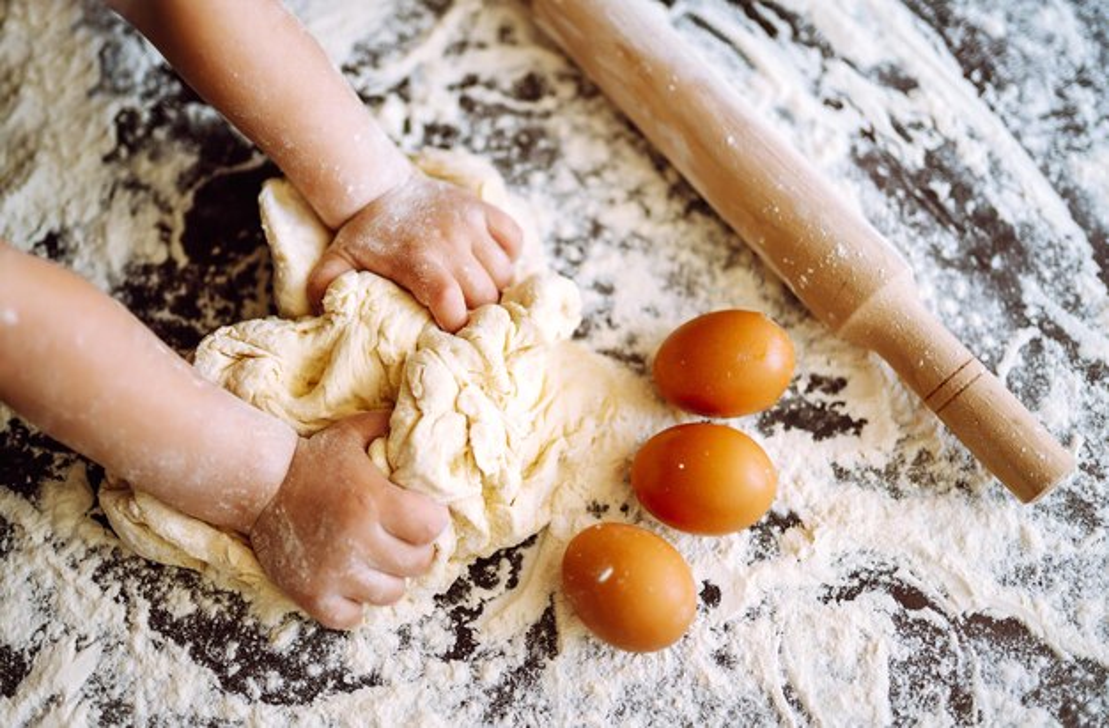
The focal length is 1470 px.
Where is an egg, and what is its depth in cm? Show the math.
Pixel: (725, 364)
Edge pixels: (654, 374), (792, 355)
Apparent span = √((792 - 654)² + (374 - 355)²) = 139 px
Actual span ≈ 5.6 cm
Distance = focal length × actual span / apparent span = 1470 × 5.6 / 139 = 59.2 cm
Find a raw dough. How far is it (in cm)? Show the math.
Pixel: (436, 387)
Edge pixels: (101, 493), (643, 387)
Apparent span = √((643 - 101)² + (493 - 387)²) = 552 px
Actual span ≈ 22.1 cm
Distance = focal length × actual span / apparent span = 1470 × 22.1 / 552 = 58.9 cm
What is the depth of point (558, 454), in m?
0.606
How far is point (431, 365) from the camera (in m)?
0.571
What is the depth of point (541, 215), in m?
0.657
